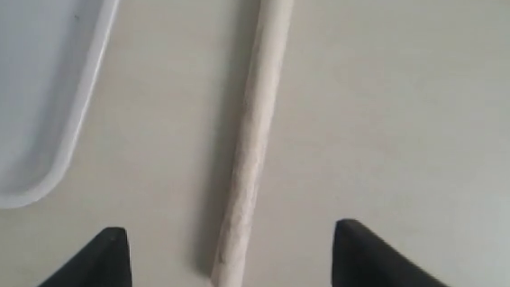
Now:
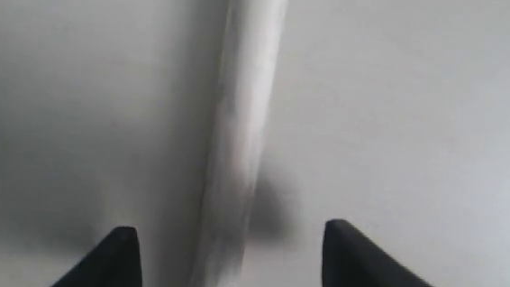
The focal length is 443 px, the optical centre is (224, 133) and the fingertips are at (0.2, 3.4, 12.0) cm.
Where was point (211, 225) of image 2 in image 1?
[235, 191]
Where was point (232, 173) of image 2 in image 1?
[248, 159]
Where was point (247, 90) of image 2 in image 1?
[259, 108]
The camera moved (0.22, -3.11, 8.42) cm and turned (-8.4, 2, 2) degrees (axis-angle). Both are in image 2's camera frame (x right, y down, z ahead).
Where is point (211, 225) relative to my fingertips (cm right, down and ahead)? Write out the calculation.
Match in image 1: (235, 191)
Lens distortion: small
With the camera's turn undone = (235, 191) rotated by (8.4, -2, -2) degrees = (220, 126)
Disparity in y = 126 - 225 = -99 px
Pixels from centre = 126 - 133 = -7 px
Depth = (focal length * move down - pixels from centre * move ahead) / disparity = (443 * (-3.11) - (-7) * 8.42) / (-99) = (-1377.73 - (-58.94)) / (-99) = -1318.79 / (-99) = 13.3 cm
Right of the camera = (x - centre x) * depth / focal length = (211 - 224) * 13.3 / 443 = -0.4 cm
Down from the camera = (y - centre y) * depth / focal length = (225 - 133) * 13.3 / 443 = 2.8 cm
From the fingertips = (right, down, depth) - fingertips = (-0.4, 2.8, 13.3) - (0.2, 3.4, 12.0) = (-0.6, -0.6, 1.3) cm
Between the fingers? maybe
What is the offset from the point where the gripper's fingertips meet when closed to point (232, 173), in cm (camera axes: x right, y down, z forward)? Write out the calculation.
Match in image 1: (248, 159)
Lens distortion: small
With the camera's turn undone = (248, 159) rotated by (8.4, -2, -2) degrees = (232, 93)
Disparity in y = 93 - 173 = -80 px
Pixels from centre = 93 - 133 = -40 px
Depth = (focal length * move down - pixels from centre * move ahead) / disparity = (443 * (-3.11) - (-40) * 8.42) / (-80) = (-1377.73 - (-336.8)) / (-80) = -1040.93 / (-80) = 13.0 cm
Right of the camera = (x - centre x) * depth / focal length = (232 - 224) * 13.0 / 443 = 0.2 cm
Down from the camera = (y - centre y) * depth / focal length = (173 - 133) * 13.0 / 443 = 1.2 cm
From the fingertips = (right, down, depth) - fingertips = (0.2, 1.2, 13.0) - (0.2, 3.4, 12.0) = (0.0, -2.2, 1.0) cm
Between the fingers? no
